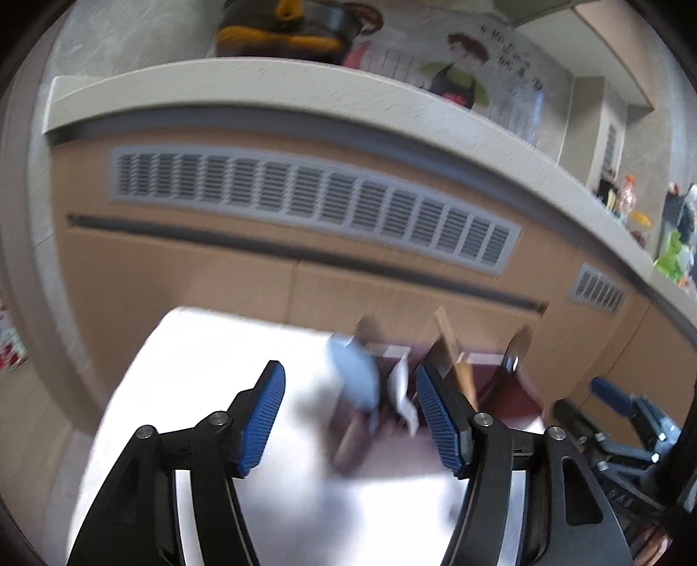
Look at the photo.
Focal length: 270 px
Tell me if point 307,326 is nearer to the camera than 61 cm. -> Yes.
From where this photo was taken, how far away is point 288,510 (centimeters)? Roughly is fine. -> The camera is 16 cm from point 288,510.
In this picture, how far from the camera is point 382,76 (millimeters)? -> Point 382,76 sits about 624 mm away.
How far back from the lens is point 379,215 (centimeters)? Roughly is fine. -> Maybe 30 cm.
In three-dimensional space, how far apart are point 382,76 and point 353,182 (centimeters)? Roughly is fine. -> Around 65 cm.
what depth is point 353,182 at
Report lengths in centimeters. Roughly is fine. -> Somewhere near 28 cm.
